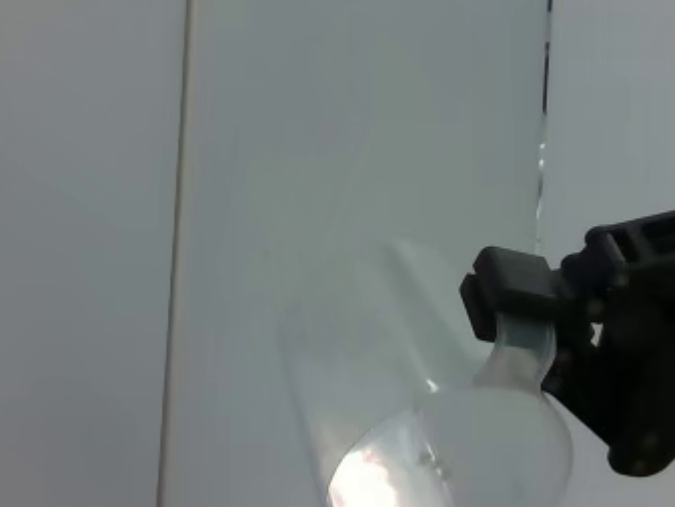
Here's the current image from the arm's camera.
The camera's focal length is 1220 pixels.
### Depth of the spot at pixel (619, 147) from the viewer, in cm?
92.0 centimeters

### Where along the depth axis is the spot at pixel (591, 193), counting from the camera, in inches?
36.7 inches

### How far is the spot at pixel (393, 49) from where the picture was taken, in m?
0.796 meters

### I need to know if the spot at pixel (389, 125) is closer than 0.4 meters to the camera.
no

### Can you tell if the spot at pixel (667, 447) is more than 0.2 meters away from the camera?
yes

